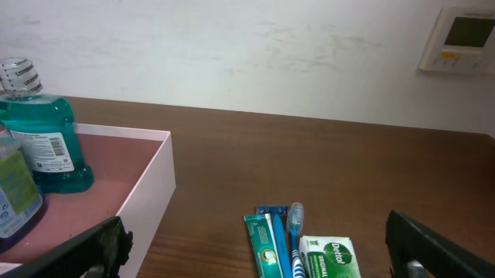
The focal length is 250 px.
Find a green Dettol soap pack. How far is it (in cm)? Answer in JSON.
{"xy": [327, 251], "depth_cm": 25.0}
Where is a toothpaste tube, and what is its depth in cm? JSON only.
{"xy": [258, 222], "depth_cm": 30.5}
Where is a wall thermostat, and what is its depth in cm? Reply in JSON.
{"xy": [459, 51], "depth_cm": 53.5}
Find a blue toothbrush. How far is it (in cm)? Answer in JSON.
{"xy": [296, 212], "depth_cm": 30.6}
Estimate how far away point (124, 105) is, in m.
0.618
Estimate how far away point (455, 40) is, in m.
0.525
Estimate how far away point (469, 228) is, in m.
0.336
